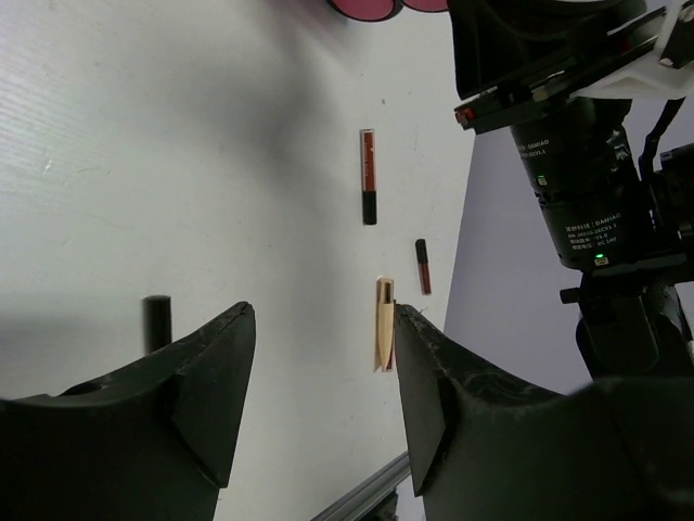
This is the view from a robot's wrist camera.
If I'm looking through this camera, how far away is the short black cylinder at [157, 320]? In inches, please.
10.2
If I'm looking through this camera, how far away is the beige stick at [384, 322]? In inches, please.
21.5
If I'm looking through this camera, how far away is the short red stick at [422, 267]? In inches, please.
25.7
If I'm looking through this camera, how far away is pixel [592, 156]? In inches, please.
9.4
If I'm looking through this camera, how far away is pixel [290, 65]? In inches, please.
13.3
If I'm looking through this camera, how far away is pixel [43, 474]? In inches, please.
1.9
